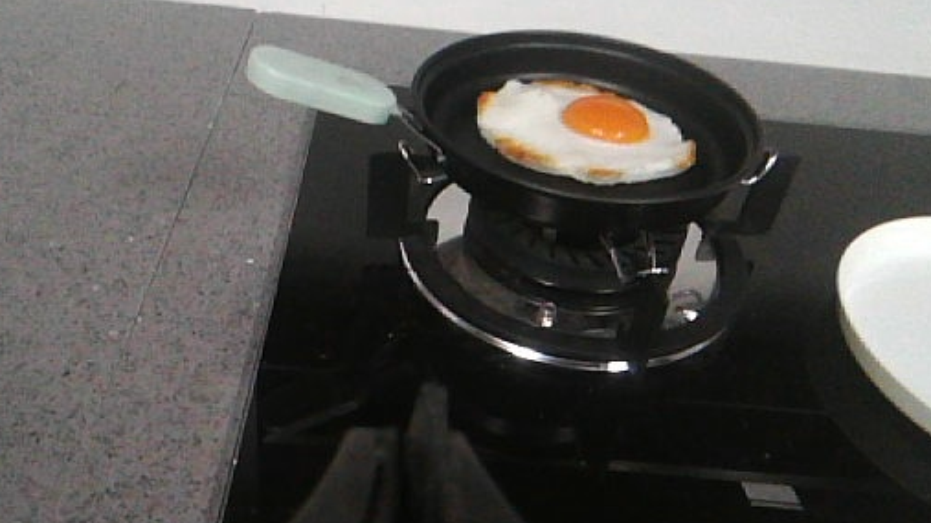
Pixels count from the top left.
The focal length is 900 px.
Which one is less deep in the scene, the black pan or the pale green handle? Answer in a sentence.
Measured from the camera, the closer of the black pan and the pale green handle is the pale green handle.
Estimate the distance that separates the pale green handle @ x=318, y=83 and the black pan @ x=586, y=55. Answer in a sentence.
The straight-line distance between the pale green handle and the black pan is 17.8 cm.
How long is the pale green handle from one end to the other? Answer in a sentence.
The span of the pale green handle along its longest direction is 6.5 cm.
